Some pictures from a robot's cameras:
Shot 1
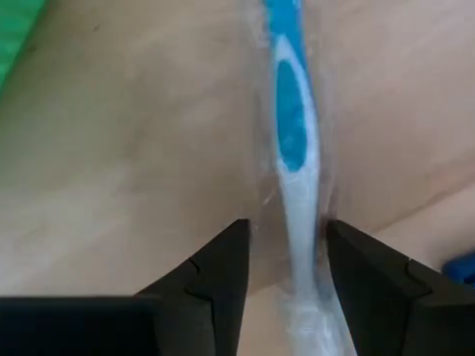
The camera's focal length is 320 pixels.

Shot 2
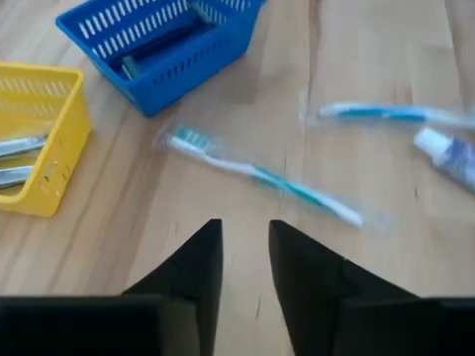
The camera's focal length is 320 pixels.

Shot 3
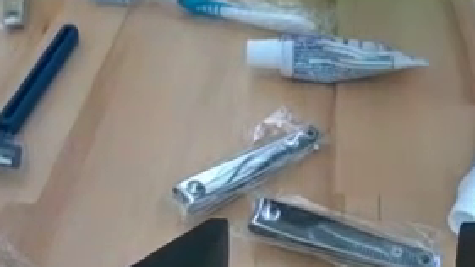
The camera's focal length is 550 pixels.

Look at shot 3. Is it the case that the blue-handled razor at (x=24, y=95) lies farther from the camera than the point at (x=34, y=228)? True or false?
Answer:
true
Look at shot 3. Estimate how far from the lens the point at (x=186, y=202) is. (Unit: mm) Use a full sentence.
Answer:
The estimated depth of the point at (x=186, y=202) from the camera is 247 millimetres.
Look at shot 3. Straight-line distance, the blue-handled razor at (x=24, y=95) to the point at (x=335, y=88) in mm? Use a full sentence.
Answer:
Going straight from the blue-handled razor at (x=24, y=95) to the point at (x=335, y=88) covers 169 millimetres.
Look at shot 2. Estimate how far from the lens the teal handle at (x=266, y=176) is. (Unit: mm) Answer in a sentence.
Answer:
The camera's distance to the teal handle at (x=266, y=176) comes out to 249 millimetres.
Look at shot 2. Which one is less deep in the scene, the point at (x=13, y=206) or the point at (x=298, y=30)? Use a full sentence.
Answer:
Weighing the point at (x=13, y=206) against the point at (x=298, y=30) for camera distance, the nearer is the point at (x=13, y=206).
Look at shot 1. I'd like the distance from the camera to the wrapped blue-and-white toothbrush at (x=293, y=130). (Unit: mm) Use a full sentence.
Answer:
Measured from the camera, the wrapped blue-and-white toothbrush at (x=293, y=130) is 96 millimetres away.
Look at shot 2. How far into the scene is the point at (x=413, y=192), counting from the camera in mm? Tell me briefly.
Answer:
The point at (x=413, y=192) sits 254 millimetres from the camera.
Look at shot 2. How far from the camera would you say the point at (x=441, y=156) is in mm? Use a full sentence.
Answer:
The image puts the point at (x=441, y=156) at a depth of 252 millimetres.
